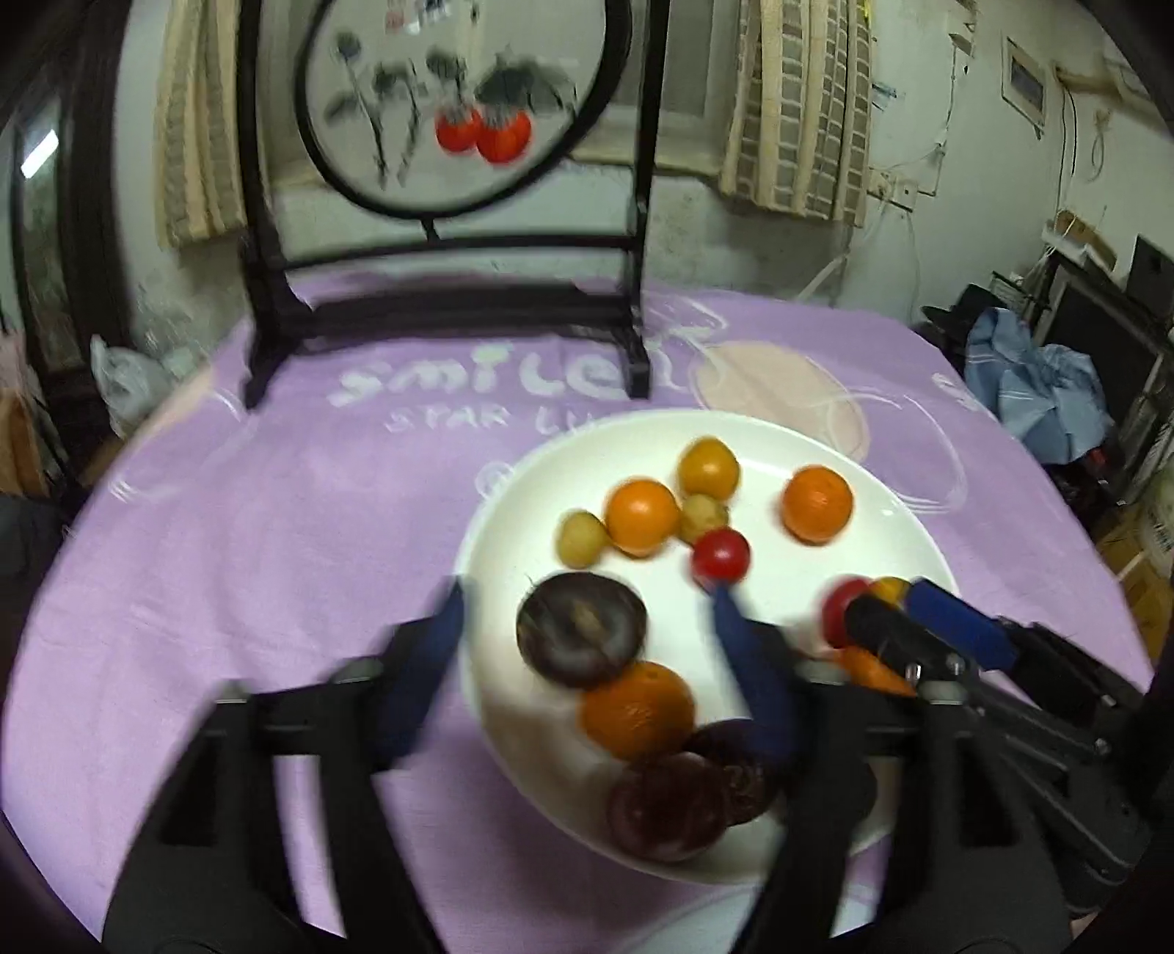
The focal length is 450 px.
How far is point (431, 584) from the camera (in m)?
0.213
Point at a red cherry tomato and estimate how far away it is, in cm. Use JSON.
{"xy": [833, 610], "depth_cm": 18.1}
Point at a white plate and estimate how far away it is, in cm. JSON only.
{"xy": [507, 551], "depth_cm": 20.8}
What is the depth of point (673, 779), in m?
0.103
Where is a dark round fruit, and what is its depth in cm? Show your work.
Pixel: (580, 624)
Edge pixels: (519, 609), (640, 650)
Size in the image = sqrt((640 - 519)^2 + (650 - 609)^2) = 128 px
True size: about 4.5 cm
Distance = focal length * true size / size in the image = 450 * 4.5 / 128 = 15.8 cm
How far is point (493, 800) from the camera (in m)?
0.138
